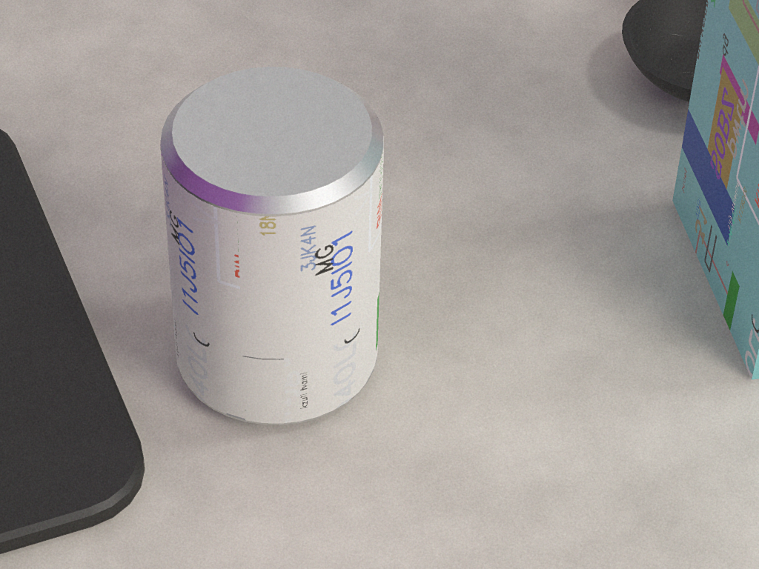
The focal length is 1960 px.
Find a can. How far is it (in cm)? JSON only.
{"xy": [274, 242], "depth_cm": 63.4}
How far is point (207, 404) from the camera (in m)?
0.70
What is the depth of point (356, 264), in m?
0.66
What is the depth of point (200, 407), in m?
0.71
